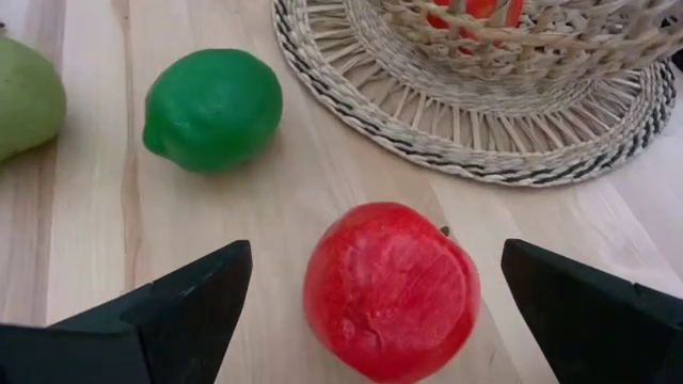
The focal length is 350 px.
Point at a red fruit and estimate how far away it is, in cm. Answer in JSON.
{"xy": [392, 299], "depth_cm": 12.7}
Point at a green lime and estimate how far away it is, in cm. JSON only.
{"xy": [215, 96], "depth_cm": 18.6}
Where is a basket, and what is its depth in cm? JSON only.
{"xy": [580, 38], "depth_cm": 18.8}
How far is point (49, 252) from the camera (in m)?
0.188
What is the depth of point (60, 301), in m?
0.177
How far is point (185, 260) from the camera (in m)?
0.195
